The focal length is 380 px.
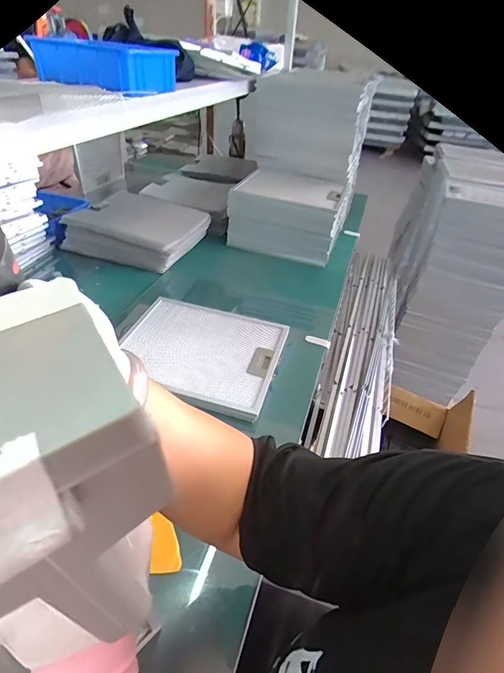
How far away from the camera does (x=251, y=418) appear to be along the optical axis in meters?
0.690

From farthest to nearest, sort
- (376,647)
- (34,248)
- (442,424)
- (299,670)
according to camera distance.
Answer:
(442,424) > (34,248) > (299,670) > (376,647)

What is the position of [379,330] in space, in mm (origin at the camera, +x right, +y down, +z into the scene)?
(394, -17, 1165)

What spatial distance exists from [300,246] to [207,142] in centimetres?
96.7

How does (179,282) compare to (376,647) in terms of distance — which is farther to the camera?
(179,282)

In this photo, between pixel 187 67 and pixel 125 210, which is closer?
pixel 187 67

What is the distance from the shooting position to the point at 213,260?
1.215 metres

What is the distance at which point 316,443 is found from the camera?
0.984 meters

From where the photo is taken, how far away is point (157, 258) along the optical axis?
3.438 feet

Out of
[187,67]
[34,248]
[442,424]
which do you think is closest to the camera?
[187,67]

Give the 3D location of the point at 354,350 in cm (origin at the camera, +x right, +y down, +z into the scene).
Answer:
(30.8, 4.2, 113.2)

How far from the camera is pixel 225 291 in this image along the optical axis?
1.326 m

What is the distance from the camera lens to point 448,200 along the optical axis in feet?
3.813

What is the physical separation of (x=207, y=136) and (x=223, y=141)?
0.106 m

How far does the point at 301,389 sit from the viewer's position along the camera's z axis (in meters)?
1.168

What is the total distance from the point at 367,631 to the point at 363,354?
94.4 cm

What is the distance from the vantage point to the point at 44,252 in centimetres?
110.4

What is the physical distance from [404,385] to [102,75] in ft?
4.976

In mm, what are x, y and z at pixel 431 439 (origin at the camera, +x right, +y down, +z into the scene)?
(572, 327, 1195)

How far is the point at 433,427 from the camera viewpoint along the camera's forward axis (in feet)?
3.942

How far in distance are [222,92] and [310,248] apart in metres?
0.528

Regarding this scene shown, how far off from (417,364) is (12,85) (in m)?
1.559

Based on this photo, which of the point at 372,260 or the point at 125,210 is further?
the point at 372,260
